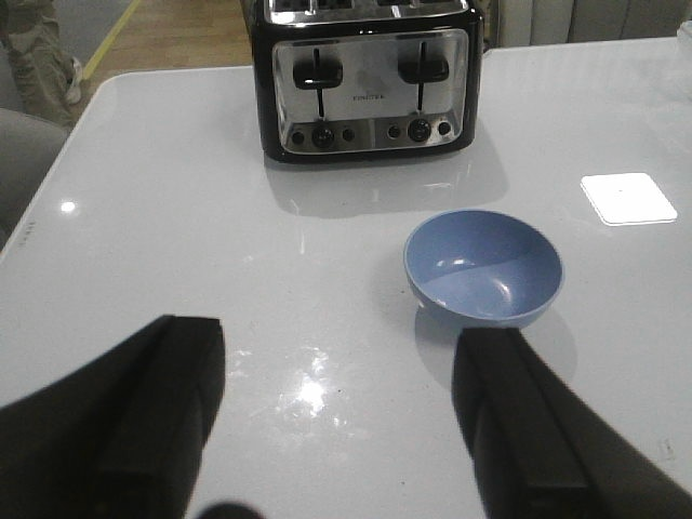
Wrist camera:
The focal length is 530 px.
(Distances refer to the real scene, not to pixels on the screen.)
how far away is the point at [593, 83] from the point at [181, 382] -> 33.6 inches
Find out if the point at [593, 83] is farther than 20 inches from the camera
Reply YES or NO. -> YES
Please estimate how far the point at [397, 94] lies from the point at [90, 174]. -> 15.8 inches
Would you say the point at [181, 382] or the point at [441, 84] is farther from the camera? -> The point at [441, 84]
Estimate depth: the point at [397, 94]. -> 24.0 inches
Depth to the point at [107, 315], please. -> 20.0 inches
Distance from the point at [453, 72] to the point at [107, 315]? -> 17.3 inches
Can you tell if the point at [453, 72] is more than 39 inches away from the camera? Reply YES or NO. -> NO
